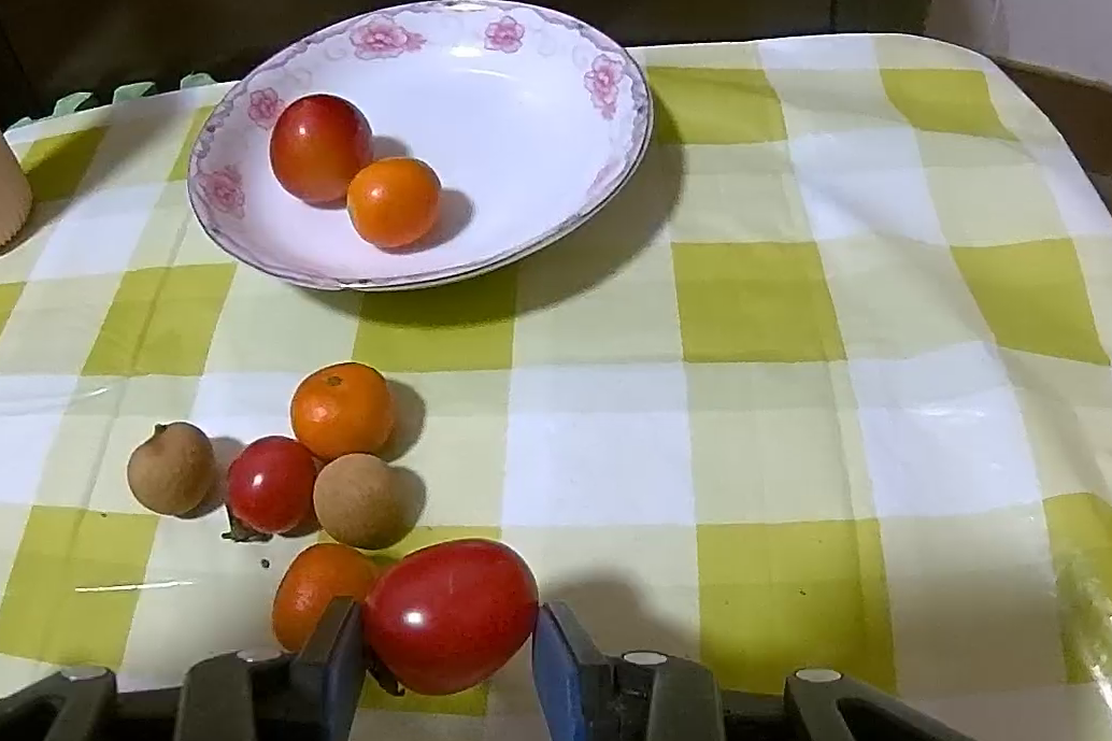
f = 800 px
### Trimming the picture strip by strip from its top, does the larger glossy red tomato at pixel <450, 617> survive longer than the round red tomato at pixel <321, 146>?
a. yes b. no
a. yes

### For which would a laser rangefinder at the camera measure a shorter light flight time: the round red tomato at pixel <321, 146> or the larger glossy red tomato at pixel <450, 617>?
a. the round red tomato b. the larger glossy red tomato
b. the larger glossy red tomato

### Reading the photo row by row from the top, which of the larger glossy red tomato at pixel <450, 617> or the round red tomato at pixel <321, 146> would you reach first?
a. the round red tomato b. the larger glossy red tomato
a. the round red tomato

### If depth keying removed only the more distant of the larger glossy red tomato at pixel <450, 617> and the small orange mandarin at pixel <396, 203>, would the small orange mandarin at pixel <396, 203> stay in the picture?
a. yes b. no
b. no

